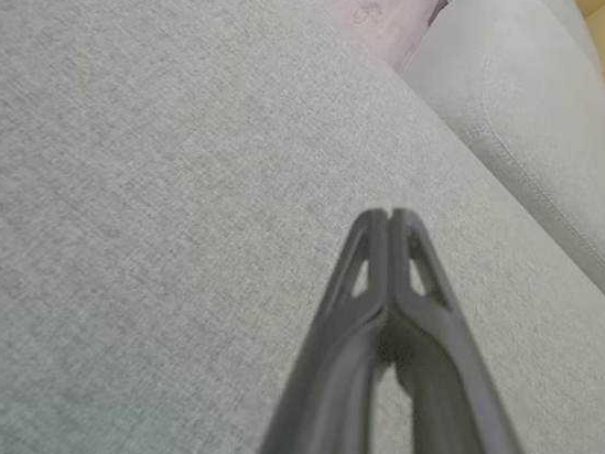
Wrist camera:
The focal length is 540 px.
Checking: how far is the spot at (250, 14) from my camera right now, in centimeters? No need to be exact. 28 cm.
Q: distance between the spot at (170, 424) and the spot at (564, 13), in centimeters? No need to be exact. 195 cm.
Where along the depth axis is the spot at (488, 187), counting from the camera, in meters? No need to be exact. 0.38 m.
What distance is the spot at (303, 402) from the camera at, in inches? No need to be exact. 3 in.
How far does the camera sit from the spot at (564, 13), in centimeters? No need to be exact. 168 cm.
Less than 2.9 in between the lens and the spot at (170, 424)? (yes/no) No.
